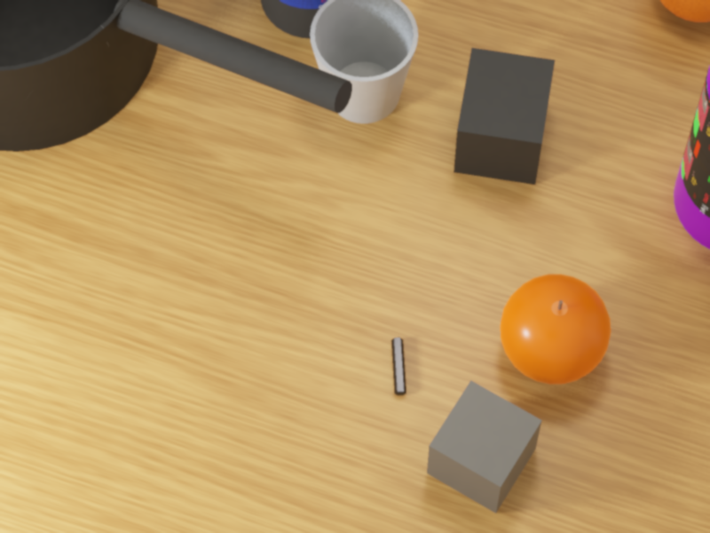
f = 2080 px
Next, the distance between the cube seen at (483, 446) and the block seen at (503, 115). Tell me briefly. That's roughly 23 cm.
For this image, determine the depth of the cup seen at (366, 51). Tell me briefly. I'd say 147 cm.
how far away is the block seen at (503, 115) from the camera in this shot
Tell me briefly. Its depth is about 139 cm.
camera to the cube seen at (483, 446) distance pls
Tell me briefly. It's roughly 130 cm from the lens.
